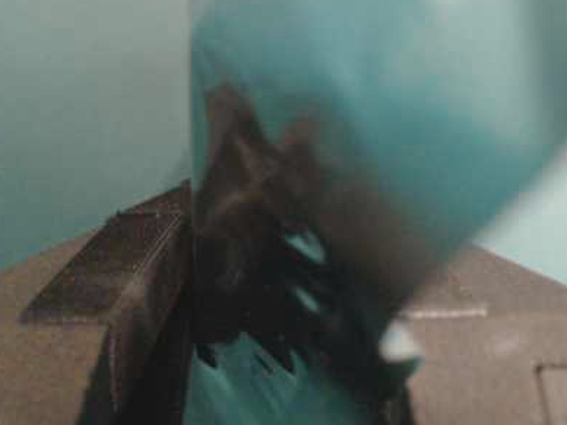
Along the camera's viewing axis, the spot at (43, 155) is eighteen centimetres out.
As for the spot at (504, 403) and the spot at (0, 9), the farther away is the spot at (0, 9).
distance from the spot at (43, 155) to the spot at (0, 9) is roughly four centimetres
The distance of the spot at (160, 81) from the spot at (504, 403) is about thirteen centimetres.
